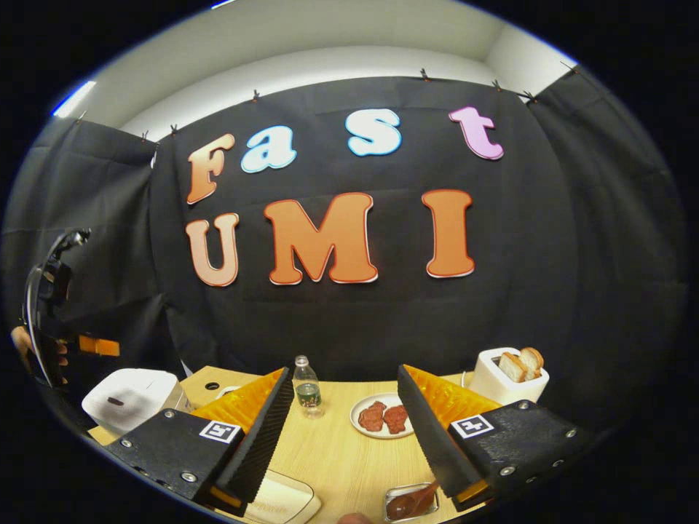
Question: Depth estimate for the point at (457, 365), please. Answer in millimetres. Tell me briefly.
Answer: It's about 755 mm away.

Question: From the viewpoint of this shot, is the point at (369, 250) under 500 mm away? Return a boolean.
Answer: False

Question: The point at (403, 354) and the point at (329, 391): which is further from the camera? Tell me briefly.
Answer: The point at (403, 354), it's more distant.

Question: How far is the point at (279, 363) from where the picture was taken, in millimetres? Tell me briefly.
Answer: 849 mm, roughly.

Question: From the camera's viewpoint, is the point at (481, 307) closer in than the point at (369, 424)? Return a boolean.
Answer: False

Question: What is the distance between the point at (481, 307) and the point at (369, 424), measured point to point, in millimetres? Tell me briefly.
Answer: They're about 582 mm apart.

